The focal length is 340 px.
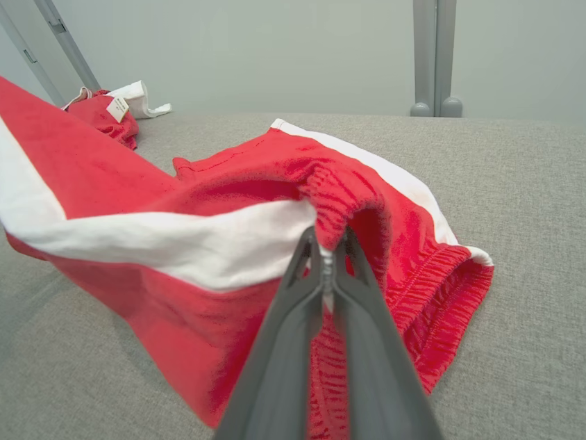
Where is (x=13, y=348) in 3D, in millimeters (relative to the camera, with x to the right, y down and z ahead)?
(-202, 93, 255)

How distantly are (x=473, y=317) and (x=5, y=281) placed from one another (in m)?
0.376

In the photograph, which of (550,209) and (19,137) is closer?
(19,137)

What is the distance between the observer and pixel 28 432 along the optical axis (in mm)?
210

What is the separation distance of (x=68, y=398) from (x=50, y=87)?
101.2cm

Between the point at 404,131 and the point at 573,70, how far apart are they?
401mm

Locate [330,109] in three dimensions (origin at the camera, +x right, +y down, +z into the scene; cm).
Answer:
(8.4, -24.2, 73.6)

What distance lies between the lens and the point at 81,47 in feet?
3.103

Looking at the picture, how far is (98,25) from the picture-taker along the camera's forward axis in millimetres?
863

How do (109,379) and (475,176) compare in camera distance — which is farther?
(475,176)

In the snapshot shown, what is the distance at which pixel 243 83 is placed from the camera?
79.0cm

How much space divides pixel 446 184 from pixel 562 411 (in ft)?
0.539

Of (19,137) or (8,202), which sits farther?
(19,137)

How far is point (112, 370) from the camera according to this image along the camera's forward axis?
0.711 feet

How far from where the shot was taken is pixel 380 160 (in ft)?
0.925

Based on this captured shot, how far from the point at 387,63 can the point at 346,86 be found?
0.097 metres

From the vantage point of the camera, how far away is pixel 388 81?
63.7cm

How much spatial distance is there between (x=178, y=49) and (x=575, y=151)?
2.685 feet

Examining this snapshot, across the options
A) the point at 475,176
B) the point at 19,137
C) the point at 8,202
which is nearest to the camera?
the point at 8,202

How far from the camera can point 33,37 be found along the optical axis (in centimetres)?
88.5

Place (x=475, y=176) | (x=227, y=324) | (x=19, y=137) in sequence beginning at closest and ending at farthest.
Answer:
1. (x=227, y=324)
2. (x=19, y=137)
3. (x=475, y=176)

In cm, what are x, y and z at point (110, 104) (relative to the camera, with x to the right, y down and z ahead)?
(-23.3, -14.8, 44.4)

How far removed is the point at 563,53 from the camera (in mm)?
494
